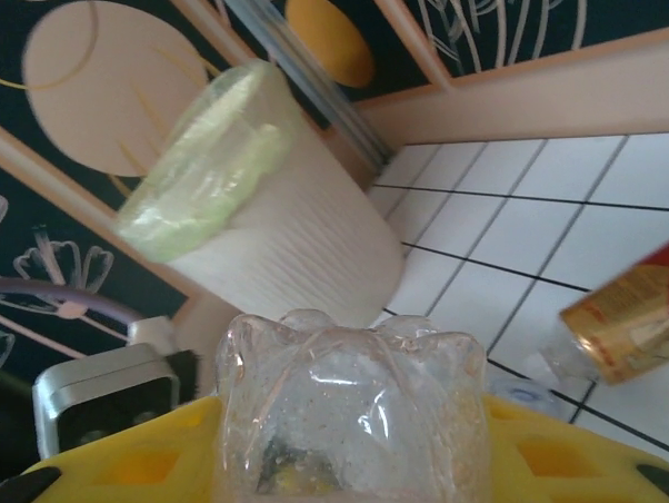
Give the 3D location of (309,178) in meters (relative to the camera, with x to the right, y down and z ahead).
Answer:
(-0.027, -0.080, 0.483)

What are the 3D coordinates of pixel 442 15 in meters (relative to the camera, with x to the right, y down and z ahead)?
(0.129, -0.281, 0.523)

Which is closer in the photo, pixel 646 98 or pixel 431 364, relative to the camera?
pixel 431 364

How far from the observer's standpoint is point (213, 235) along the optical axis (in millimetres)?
445

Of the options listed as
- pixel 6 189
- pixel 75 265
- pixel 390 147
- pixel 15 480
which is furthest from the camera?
pixel 390 147

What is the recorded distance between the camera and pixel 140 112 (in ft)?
2.246

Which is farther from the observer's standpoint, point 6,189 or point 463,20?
point 6,189

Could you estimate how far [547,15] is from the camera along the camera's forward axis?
0.440m

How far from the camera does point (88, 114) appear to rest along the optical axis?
64.9 centimetres

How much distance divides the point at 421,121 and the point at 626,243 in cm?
40.3

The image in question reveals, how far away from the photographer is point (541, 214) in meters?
0.497

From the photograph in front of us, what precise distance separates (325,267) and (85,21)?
1.661 feet

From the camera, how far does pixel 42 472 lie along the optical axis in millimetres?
62

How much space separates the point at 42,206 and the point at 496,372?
649mm

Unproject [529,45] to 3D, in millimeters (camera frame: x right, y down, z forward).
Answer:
(214, -226, 481)

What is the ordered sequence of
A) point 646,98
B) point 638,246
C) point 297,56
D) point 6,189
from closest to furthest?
point 638,246
point 646,98
point 6,189
point 297,56

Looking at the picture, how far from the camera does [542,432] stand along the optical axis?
71mm

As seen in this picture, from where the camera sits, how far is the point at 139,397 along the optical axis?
6.31 inches

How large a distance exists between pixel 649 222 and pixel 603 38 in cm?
18.2

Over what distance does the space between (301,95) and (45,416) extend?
0.745m

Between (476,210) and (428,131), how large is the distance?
8.71 inches

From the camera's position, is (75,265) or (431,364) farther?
(75,265)

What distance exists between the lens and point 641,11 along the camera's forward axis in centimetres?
38.4
